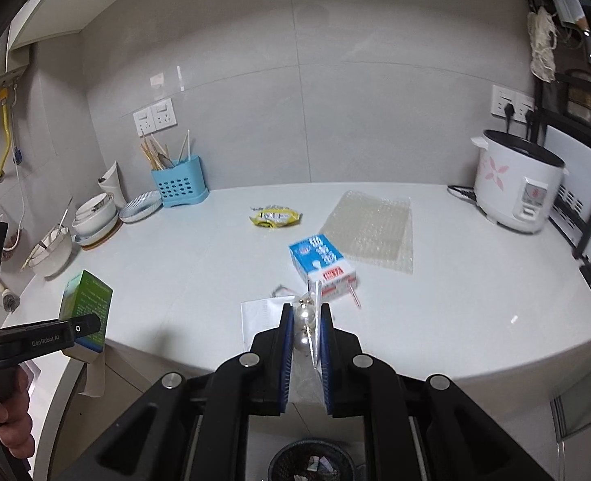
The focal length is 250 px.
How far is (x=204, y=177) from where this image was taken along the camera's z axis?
743mm

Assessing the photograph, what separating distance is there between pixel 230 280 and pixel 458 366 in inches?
15.15

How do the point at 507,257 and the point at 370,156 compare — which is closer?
the point at 507,257

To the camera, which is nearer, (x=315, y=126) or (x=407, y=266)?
(x=407, y=266)

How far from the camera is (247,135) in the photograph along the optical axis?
2.107ft

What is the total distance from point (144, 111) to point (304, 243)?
2.220 ft

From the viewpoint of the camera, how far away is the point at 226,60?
516mm

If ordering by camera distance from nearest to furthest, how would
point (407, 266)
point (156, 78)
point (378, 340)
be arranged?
point (378, 340) → point (407, 266) → point (156, 78)

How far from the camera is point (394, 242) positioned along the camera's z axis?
45.1cm

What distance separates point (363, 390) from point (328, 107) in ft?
2.08

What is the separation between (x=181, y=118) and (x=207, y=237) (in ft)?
1.27

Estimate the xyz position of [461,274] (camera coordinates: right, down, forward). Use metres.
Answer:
(0.287, 0.056, 0.362)

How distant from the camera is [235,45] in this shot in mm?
487

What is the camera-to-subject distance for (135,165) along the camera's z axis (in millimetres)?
744

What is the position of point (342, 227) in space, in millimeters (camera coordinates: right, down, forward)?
(98, -28, 513)

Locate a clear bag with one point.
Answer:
(311, 332)

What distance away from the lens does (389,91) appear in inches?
20.02

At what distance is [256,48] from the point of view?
0.49 metres
